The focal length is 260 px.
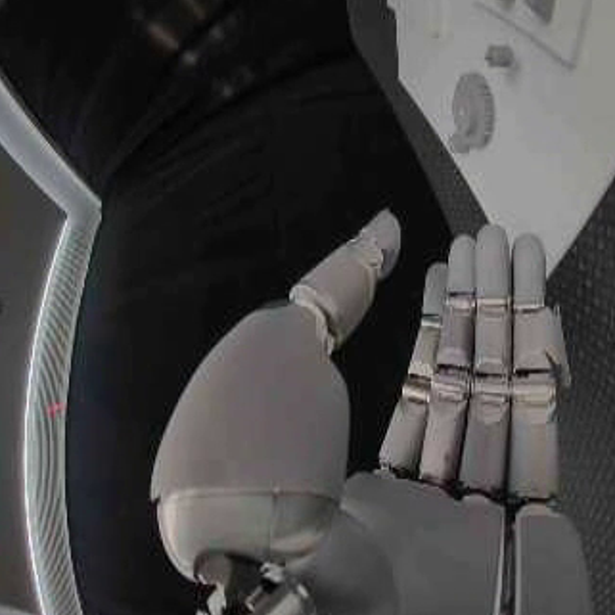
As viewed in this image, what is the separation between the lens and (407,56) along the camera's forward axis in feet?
1.085

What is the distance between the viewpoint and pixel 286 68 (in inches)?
47.54

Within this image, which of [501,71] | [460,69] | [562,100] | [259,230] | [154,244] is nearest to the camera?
[562,100]

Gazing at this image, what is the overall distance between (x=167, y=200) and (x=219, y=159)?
0.332m

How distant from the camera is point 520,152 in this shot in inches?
5.95

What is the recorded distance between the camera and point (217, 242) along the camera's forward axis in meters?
1.000

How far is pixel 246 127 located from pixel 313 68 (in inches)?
17.64

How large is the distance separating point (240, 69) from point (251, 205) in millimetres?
732

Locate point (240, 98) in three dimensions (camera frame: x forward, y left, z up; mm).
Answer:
(1299, 418, 934)

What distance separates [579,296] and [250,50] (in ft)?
5.000

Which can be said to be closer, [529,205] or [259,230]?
[529,205]

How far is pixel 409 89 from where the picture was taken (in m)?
0.373

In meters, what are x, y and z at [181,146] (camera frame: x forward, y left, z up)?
(1.429, 0.806, 0.780)

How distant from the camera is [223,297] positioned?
87.0cm

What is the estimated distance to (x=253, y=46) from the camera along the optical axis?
1088 millimetres

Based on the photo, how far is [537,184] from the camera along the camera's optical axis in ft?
0.463

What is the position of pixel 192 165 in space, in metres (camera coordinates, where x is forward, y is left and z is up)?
(1.319, 0.655, 0.618)

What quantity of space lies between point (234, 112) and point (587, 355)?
5.462 ft

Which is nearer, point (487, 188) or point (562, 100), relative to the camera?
point (562, 100)

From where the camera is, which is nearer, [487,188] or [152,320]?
[487,188]

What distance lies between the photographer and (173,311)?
93.6 centimetres

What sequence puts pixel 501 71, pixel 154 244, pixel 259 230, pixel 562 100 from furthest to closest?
pixel 154 244 > pixel 259 230 > pixel 501 71 > pixel 562 100

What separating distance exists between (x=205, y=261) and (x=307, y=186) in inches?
17.56
